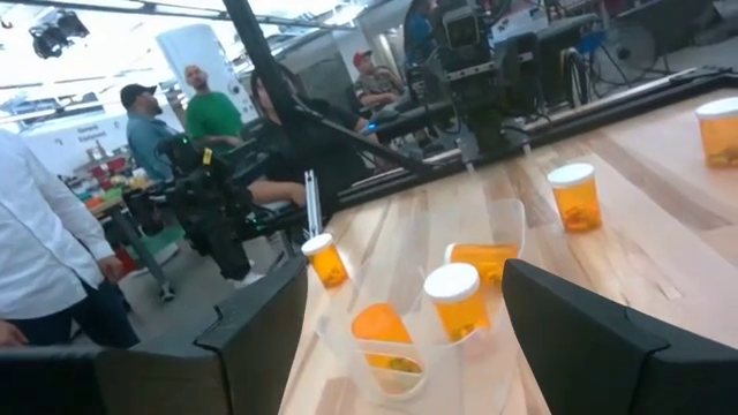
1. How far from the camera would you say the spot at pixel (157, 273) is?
Around 326.9cm.
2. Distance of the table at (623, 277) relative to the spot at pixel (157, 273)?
Around 364.7cm.
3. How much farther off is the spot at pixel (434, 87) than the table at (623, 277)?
Around 21.8cm.
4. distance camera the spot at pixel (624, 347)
Around 6.2cm.
